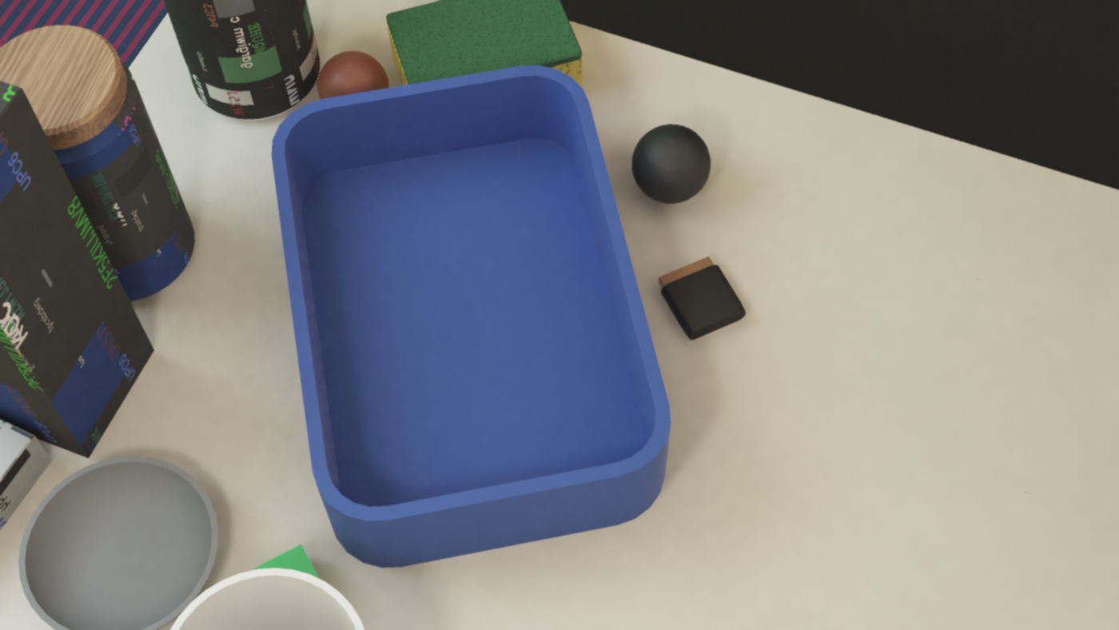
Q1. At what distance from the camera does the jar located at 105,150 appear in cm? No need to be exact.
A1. 70

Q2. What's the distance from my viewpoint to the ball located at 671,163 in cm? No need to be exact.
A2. 80

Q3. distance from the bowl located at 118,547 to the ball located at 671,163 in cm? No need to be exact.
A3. 34

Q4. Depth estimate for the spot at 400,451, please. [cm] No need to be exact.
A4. 76

